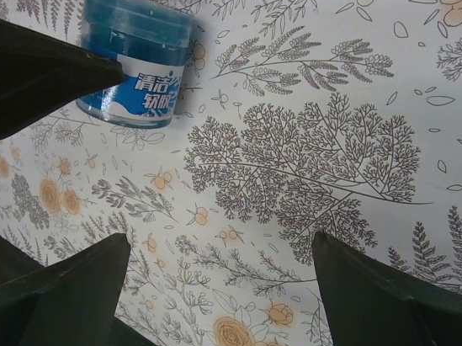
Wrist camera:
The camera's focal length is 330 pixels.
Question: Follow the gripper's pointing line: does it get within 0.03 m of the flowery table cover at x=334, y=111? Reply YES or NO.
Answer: NO

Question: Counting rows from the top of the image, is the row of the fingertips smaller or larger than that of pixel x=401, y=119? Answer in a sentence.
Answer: The row number is larger for the fingertips.

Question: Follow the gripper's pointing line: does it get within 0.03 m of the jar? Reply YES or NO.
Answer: NO

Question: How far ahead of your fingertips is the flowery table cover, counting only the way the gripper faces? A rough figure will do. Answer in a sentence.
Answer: The forward distance from the fingertips along the gripper's pointing direction to the flowery table cover is 0.07 m.

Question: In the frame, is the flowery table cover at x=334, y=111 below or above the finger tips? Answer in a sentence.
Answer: In the frame, the flowery table cover at x=334, y=111 is above the finger tips.

